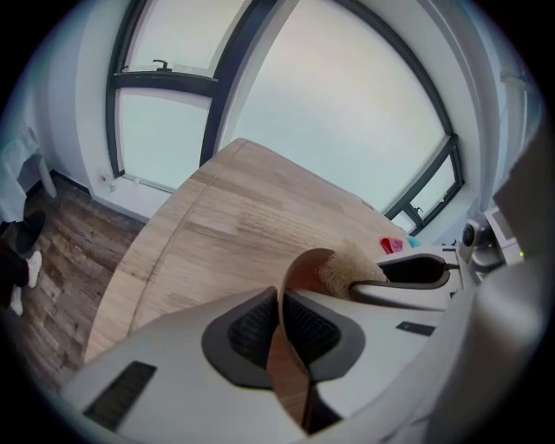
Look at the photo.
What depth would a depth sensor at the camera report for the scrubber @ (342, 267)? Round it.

Around 0.12 m.

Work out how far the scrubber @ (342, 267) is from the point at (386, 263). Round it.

Roughly 0.05 m in a straight line.

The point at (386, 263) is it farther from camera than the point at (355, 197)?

no

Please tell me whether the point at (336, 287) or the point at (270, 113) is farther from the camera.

The point at (270, 113) is farther.

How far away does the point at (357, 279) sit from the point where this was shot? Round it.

Maybe 0.11 m.

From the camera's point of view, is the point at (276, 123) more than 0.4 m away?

yes

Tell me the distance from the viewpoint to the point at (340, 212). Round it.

0.34 m, roughly.

